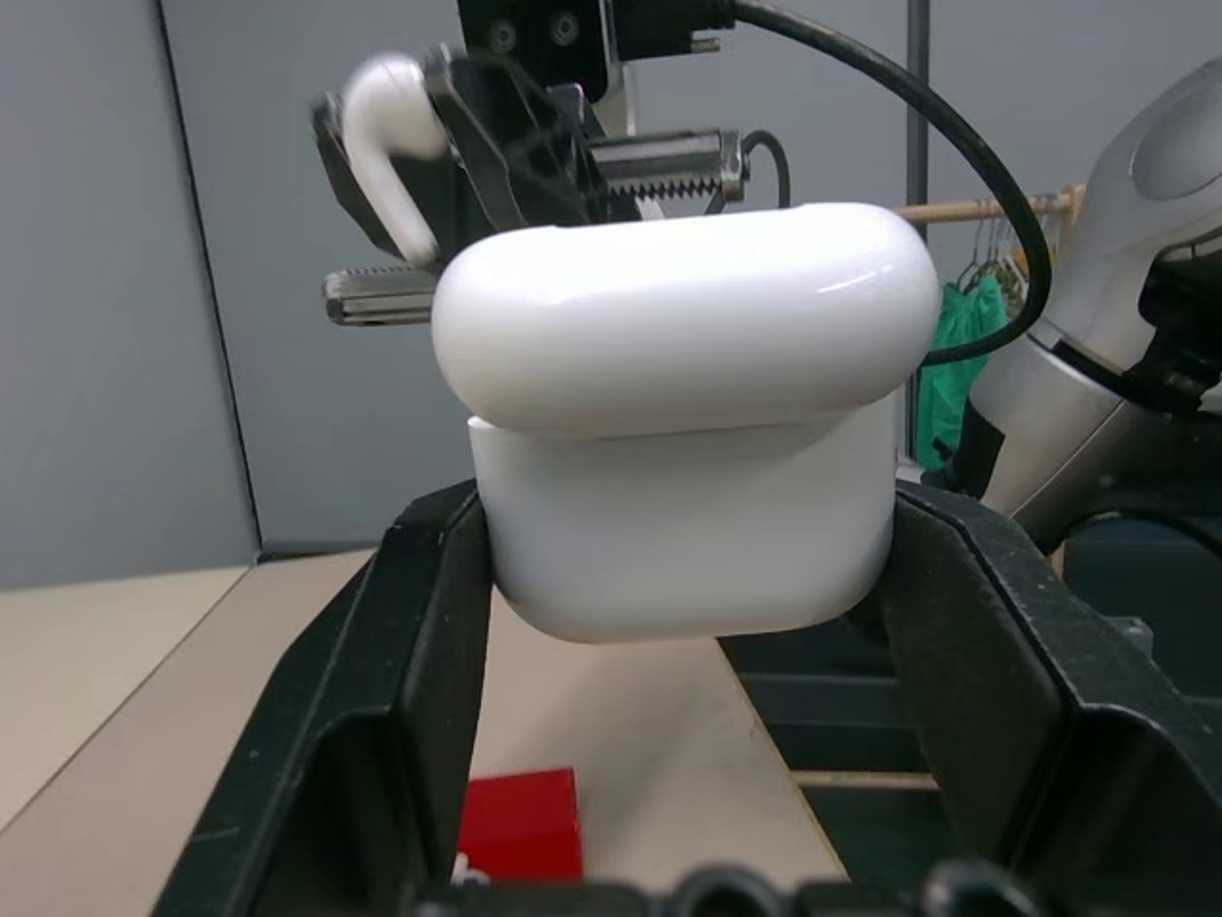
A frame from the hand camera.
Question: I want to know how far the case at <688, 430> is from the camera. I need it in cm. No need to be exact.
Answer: 8 cm

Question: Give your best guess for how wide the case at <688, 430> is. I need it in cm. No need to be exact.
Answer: 5 cm

